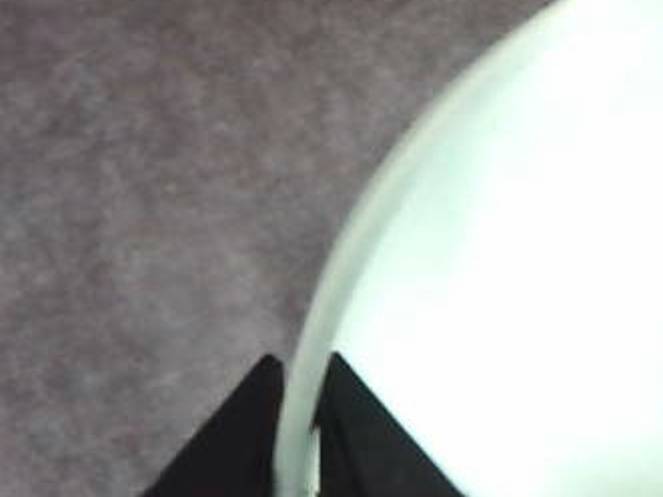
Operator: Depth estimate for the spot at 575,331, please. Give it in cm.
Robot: Around 14.2 centimetres.
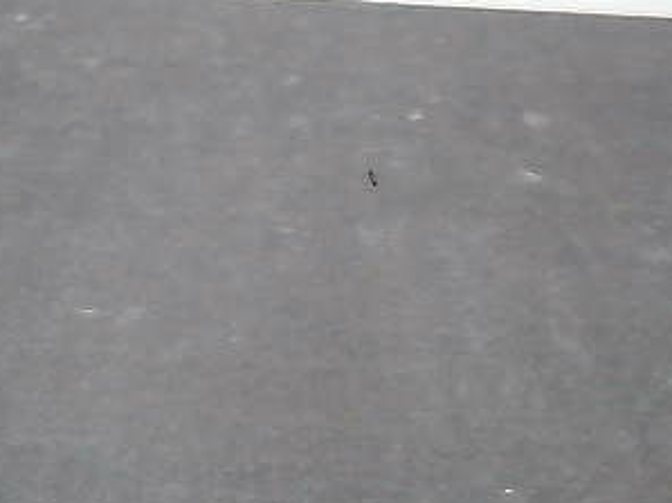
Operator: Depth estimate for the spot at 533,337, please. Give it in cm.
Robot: Around 38.1 centimetres.
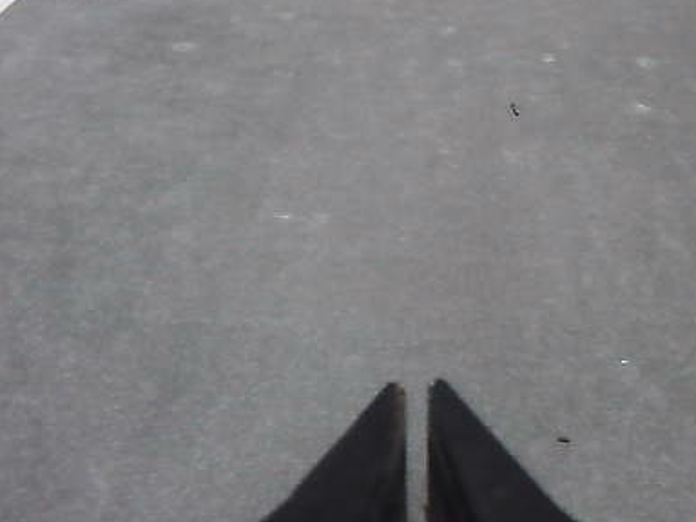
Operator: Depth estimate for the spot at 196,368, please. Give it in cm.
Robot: Around 30.0 centimetres.
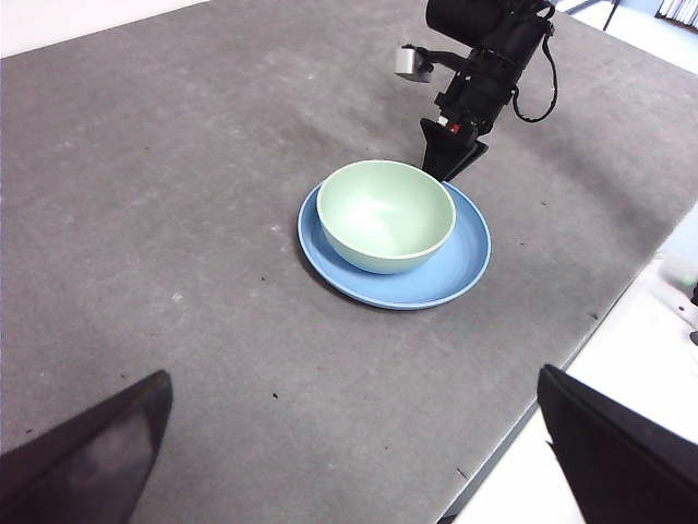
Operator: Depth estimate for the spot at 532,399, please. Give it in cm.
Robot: Around 43.0 centimetres.
